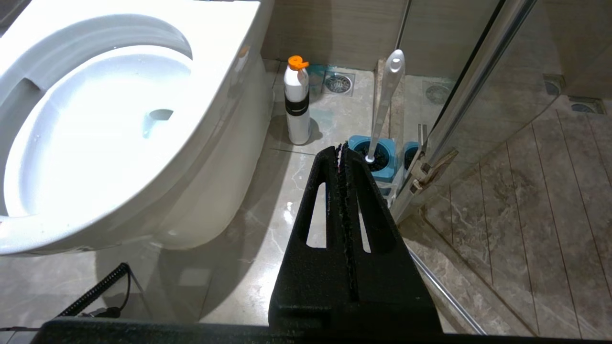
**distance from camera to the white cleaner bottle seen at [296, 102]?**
28.3 in.

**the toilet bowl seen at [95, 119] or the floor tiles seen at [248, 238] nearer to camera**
The toilet bowl.

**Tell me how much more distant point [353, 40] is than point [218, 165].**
11.5 in.

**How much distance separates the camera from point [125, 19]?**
21.0 in.

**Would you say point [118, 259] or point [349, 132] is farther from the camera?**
Point [349, 132].

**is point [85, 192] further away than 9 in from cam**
Yes.

